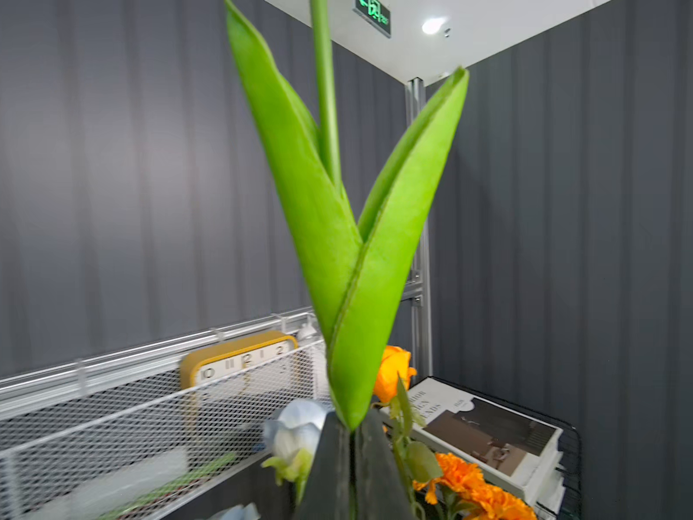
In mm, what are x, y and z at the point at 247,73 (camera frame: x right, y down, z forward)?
(-24, -42, 71)

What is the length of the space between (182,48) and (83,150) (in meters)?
0.173

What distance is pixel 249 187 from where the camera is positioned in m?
0.442

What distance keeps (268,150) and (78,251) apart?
364 millimetres

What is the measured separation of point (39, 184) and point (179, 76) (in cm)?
19.5

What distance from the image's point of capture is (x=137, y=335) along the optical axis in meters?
0.352

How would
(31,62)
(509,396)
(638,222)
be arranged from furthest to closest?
(509,396)
(638,222)
(31,62)

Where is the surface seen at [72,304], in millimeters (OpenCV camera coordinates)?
(-293, 45, 314)

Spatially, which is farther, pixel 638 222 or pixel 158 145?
pixel 638 222

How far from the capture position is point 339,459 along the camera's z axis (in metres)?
0.072

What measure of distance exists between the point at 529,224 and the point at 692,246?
0.214 meters

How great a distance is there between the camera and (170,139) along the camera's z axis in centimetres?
36.9

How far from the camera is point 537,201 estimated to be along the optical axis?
561 millimetres

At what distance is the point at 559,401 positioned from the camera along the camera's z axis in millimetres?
554

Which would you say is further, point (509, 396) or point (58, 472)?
point (509, 396)

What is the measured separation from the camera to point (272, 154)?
72mm

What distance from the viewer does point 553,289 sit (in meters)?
0.550

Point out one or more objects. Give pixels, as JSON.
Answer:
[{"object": "white mesh basket", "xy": [67, 427]}]
